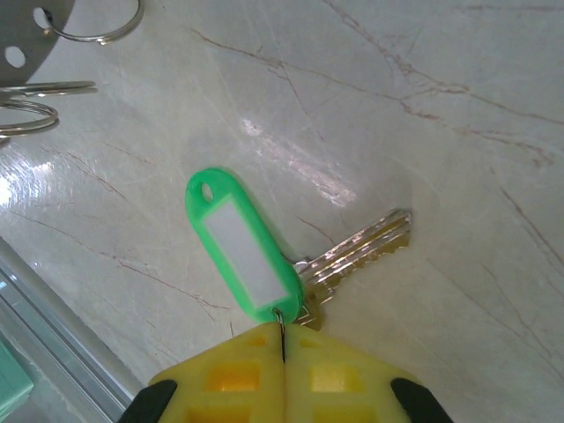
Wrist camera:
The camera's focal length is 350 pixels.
The sideways correction needed to align the end effector with the keys at (361, 249) is 0.7 inches right.
Relative to the end effector, the green tag at (242, 256) falls on the left.
The forward offset of the green tag at (242, 256) from the gripper's fingertips along the gripper's pointing direction is 0.5 inches.
The photo places the keys at (361, 249) at a depth of 3.1 inches.
